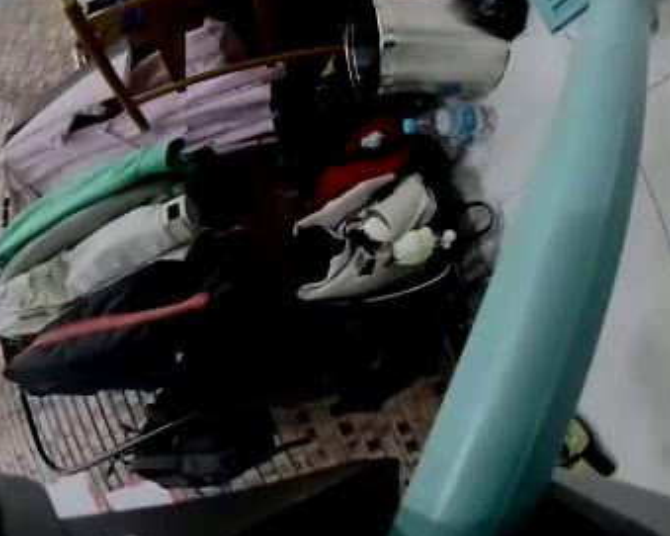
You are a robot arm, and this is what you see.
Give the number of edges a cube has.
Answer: 12
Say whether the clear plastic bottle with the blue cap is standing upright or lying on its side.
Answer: lying on its side
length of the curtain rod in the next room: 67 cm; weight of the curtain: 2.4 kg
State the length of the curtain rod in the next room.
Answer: 67 cm
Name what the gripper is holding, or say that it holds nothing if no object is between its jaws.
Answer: nothing
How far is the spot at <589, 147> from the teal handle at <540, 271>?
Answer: Roughly 4.7 cm.
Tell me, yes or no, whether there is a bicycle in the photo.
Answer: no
